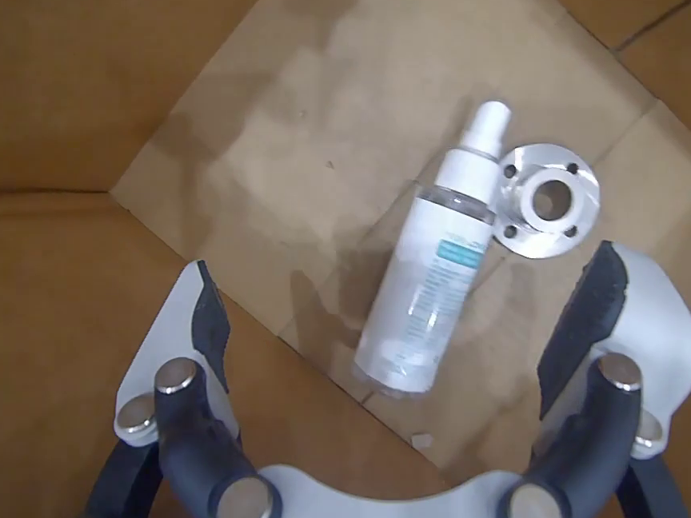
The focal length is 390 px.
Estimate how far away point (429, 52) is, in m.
0.180
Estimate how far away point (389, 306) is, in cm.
17.0
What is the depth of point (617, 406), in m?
0.069
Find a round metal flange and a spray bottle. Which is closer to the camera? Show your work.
Round metal flange: pixel (549, 193), depth ≈ 18.6 cm
Spray bottle: pixel (446, 232), depth ≈ 16.1 cm
Compare the depths: 16.1 < 18.6
Closer to the camera: spray bottle
